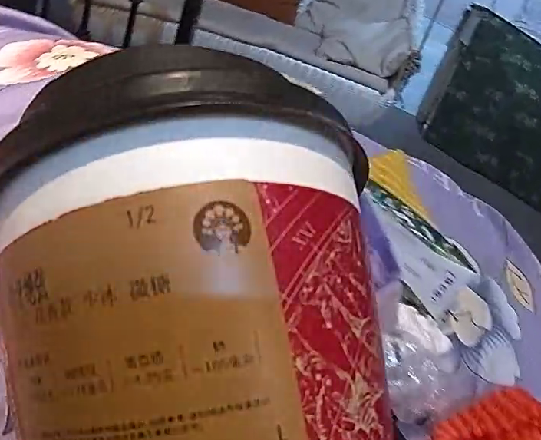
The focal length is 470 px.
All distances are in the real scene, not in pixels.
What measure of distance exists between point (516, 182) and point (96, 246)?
2503mm

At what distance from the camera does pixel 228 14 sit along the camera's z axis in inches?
64.08

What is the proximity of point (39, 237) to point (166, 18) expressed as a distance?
1517 millimetres

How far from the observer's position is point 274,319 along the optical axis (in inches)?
2.84

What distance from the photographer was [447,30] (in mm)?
2408

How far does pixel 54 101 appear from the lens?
0.267 feet

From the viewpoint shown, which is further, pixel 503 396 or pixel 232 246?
pixel 503 396

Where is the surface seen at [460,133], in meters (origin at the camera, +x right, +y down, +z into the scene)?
(0.949, -0.457, 2.214)

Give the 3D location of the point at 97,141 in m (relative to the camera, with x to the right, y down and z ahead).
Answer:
(-0.029, -0.014, 0.076)

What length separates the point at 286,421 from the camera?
0.068m

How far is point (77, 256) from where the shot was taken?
0.071 meters

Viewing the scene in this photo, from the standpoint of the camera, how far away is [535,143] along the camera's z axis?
2094 mm

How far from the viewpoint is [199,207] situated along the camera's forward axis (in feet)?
0.242

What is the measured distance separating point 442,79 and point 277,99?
2.502 metres

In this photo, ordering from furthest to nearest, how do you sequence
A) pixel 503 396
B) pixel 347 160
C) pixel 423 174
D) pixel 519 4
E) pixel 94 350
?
pixel 519 4, pixel 423 174, pixel 503 396, pixel 347 160, pixel 94 350

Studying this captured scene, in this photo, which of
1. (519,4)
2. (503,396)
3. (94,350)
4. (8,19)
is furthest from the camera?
(519,4)

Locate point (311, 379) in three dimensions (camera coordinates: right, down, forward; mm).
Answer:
(7, 25, 72)

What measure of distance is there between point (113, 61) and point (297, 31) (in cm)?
172.3

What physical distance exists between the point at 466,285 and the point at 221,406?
0.366 m

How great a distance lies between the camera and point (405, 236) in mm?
337

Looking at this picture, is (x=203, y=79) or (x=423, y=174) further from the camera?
(x=423, y=174)

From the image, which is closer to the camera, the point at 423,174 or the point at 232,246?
the point at 232,246

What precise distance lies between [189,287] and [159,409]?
0.019 metres
